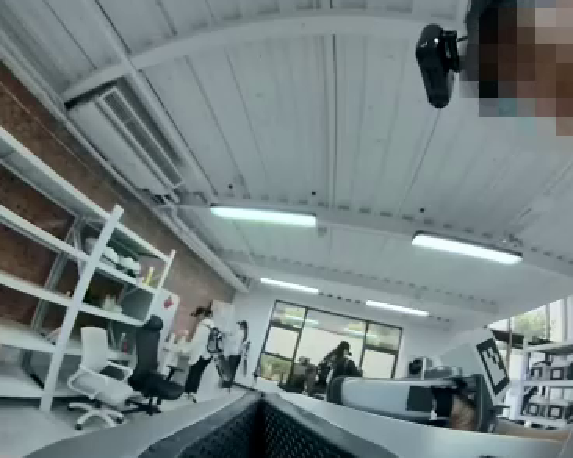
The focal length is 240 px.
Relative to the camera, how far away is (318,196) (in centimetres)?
271.5

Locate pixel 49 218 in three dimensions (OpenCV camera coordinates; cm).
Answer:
(-229.8, -23.1, 169.8)

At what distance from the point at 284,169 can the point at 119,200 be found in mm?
2070

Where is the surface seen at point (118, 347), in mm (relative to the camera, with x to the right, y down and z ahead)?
(-2050, 1390, 2198)

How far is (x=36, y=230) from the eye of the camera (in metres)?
1.182

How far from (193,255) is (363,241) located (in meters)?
3.090

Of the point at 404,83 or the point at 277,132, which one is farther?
the point at 277,132

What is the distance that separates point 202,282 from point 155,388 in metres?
3.016

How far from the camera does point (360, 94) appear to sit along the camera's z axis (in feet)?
5.333

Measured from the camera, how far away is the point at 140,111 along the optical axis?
1.955m

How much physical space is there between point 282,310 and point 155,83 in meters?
5.514

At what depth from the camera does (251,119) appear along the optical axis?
6.628 ft

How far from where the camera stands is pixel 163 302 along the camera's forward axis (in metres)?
2.708

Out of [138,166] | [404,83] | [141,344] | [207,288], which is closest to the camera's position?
[404,83]

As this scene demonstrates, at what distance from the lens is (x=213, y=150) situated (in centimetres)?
242.1

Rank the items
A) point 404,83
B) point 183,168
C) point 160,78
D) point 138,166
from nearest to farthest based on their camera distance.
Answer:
point 404,83
point 160,78
point 138,166
point 183,168

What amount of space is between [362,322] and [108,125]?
6.204 m

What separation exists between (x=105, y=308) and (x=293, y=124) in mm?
2549

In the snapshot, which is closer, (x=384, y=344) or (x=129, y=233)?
(x=129, y=233)

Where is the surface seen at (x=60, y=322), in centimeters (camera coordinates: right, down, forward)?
(-240.9, 89.8, 171.9)

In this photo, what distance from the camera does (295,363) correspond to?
16.547 feet

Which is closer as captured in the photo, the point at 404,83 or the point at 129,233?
the point at 404,83

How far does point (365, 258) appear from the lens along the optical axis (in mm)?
3764
